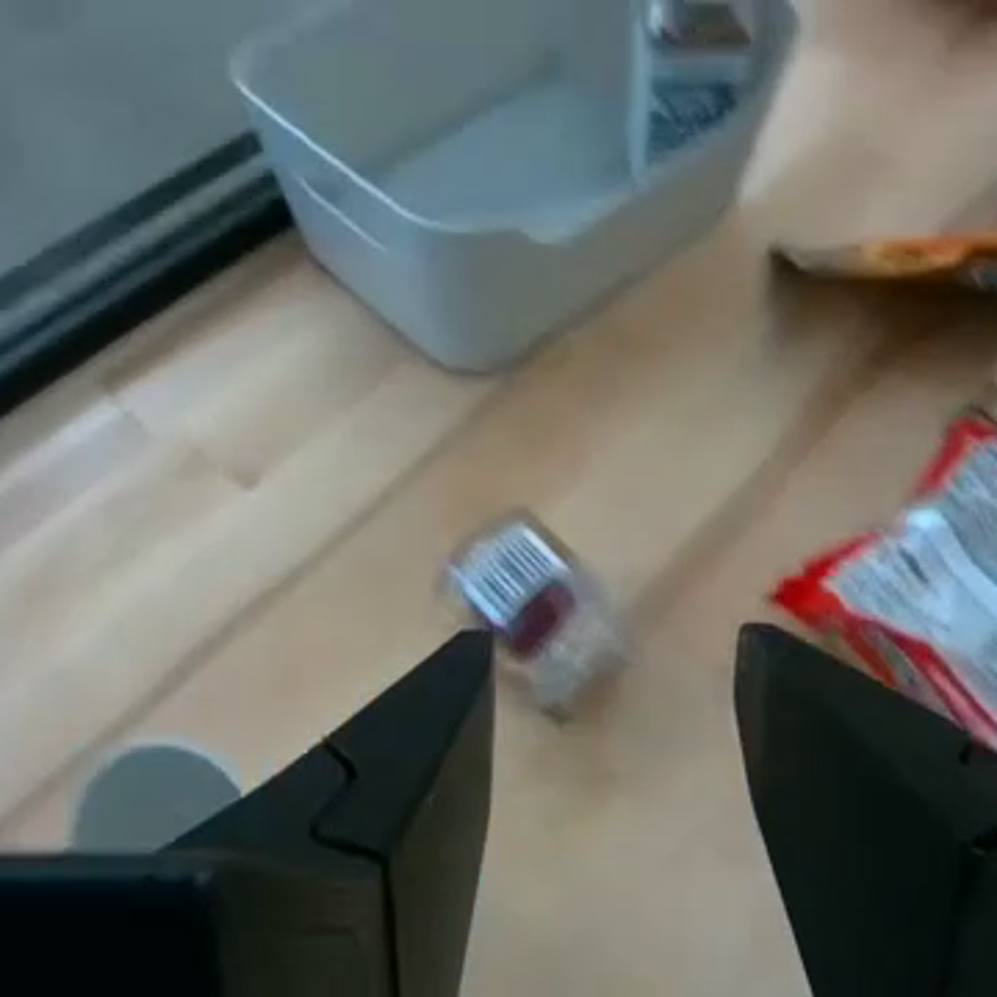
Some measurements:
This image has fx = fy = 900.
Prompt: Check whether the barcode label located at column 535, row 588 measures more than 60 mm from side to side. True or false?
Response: false

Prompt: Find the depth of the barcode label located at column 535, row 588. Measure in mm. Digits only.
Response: 266

